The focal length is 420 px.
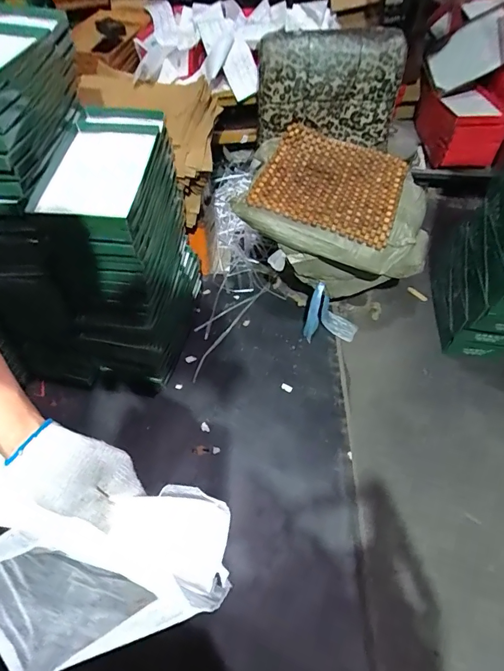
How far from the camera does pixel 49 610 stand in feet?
1.473

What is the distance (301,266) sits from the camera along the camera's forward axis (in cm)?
126.9

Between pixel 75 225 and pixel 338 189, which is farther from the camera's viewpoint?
pixel 338 189

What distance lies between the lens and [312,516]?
3.652 feet

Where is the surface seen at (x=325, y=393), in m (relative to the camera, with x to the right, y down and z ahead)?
(0.237, 0.188, 1.344)

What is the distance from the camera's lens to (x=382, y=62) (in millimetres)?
1258

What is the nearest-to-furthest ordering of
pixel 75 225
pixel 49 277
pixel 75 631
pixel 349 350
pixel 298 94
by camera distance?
pixel 75 631 → pixel 75 225 → pixel 49 277 → pixel 298 94 → pixel 349 350

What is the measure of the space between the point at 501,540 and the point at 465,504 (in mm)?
111

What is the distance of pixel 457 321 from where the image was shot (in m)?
1.419

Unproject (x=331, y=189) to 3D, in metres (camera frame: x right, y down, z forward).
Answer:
(0.246, -0.455, 1.291)

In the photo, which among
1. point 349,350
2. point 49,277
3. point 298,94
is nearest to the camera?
point 49,277

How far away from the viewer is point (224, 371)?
4.541 feet

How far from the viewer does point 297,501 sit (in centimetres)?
113.5

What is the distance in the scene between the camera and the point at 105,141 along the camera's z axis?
3.310 feet

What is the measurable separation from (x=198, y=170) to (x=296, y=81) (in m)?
0.398

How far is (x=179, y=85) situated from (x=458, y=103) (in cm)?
109.6

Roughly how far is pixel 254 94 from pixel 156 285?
31.53 inches

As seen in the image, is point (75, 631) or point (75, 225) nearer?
point (75, 631)

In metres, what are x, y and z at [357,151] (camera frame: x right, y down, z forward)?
(0.357, -0.623, 1.403)

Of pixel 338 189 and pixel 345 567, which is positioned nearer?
pixel 345 567

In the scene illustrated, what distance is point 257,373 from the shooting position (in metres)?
1.377

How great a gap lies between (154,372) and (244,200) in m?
0.593

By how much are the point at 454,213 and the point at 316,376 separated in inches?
49.50
